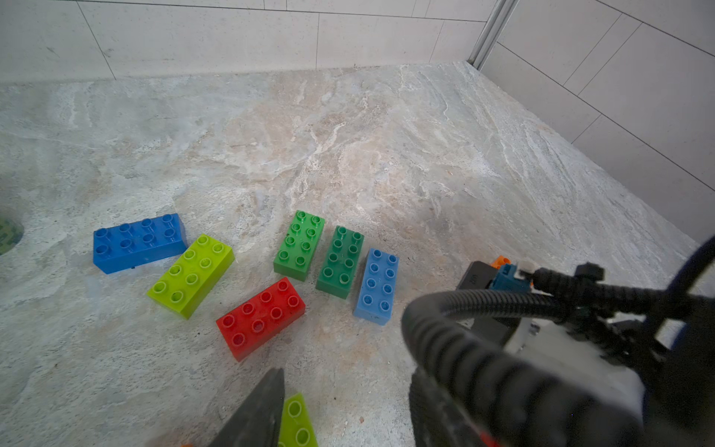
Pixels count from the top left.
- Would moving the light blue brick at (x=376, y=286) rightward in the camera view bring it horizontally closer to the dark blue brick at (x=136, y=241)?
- no
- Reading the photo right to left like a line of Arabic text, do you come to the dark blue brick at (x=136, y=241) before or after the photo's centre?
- after
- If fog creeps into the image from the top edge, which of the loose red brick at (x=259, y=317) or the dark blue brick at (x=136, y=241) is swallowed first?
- the dark blue brick
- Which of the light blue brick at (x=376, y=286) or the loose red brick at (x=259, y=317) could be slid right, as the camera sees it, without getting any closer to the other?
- the light blue brick
